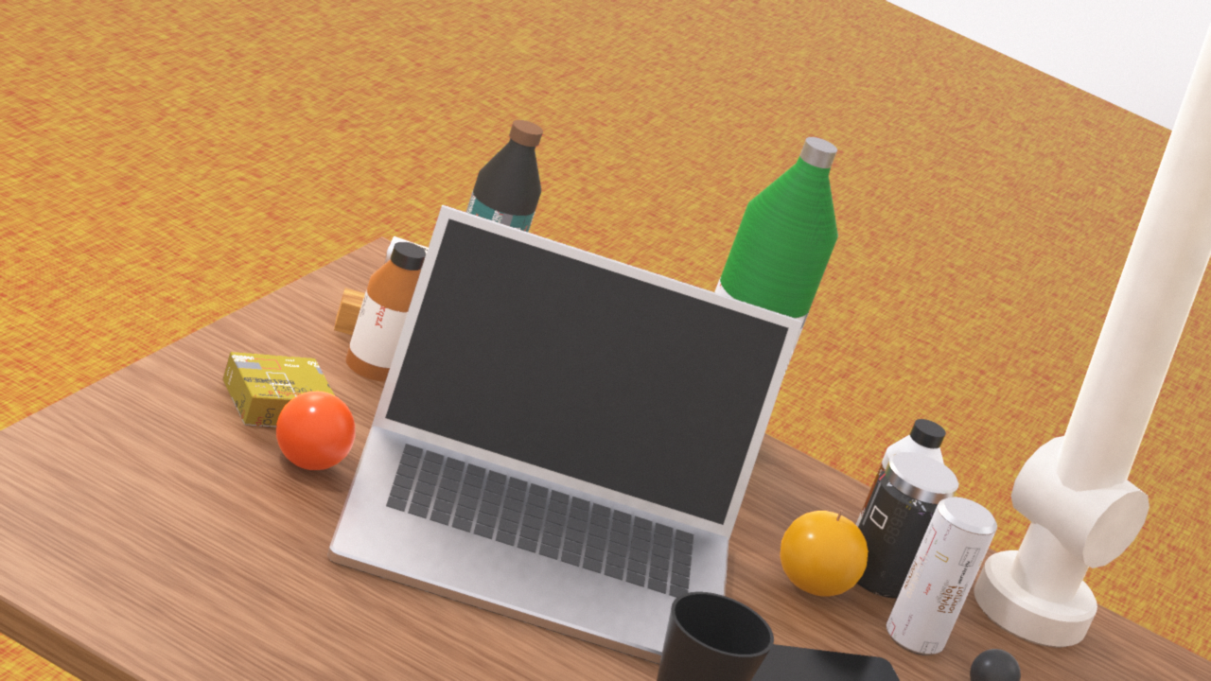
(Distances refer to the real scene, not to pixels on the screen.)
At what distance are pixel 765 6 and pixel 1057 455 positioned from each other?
14.344 ft

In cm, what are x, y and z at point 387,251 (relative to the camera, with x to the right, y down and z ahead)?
(-21.5, -8.8, 255.9)

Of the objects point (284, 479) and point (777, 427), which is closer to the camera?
point (284, 479)

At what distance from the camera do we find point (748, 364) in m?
2.27

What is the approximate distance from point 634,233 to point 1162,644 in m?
2.75

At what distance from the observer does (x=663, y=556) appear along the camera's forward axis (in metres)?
2.22

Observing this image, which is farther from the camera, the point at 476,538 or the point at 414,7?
the point at 414,7

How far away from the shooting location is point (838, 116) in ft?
19.69

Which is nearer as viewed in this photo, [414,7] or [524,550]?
[524,550]

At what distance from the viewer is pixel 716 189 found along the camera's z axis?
5376mm

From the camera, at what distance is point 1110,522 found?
2.26 m

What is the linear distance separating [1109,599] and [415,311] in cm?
234.5

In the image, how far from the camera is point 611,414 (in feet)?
7.44

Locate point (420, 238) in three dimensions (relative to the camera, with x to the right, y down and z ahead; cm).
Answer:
(-33.6, -18.5, 472.4)

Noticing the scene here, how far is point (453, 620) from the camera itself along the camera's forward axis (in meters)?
2.05

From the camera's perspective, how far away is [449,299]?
2.25m

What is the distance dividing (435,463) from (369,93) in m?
3.09
